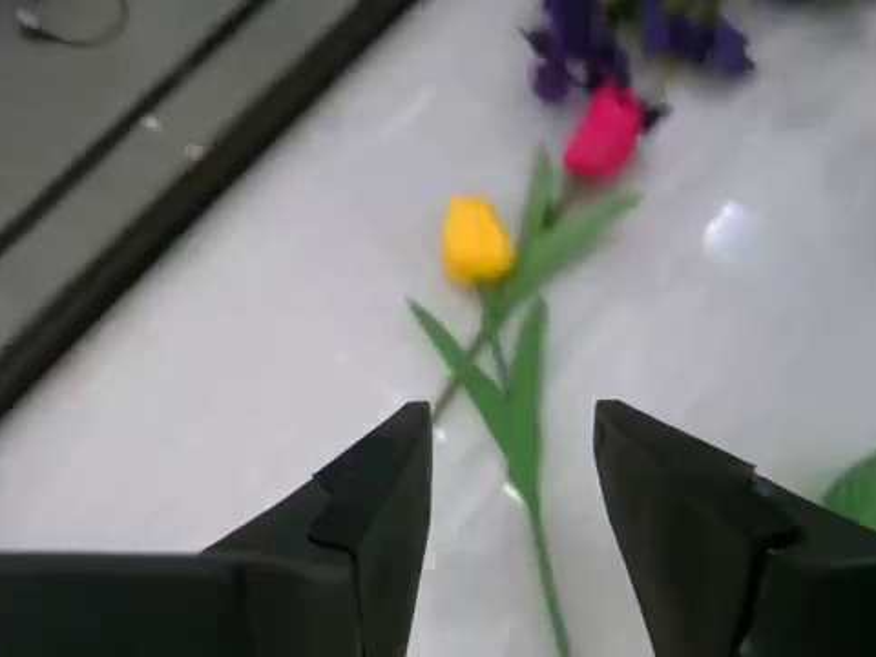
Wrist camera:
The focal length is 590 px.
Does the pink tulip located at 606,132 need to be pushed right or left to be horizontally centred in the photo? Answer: left
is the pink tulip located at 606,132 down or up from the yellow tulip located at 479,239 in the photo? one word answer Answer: up
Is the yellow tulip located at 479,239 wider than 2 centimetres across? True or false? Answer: true
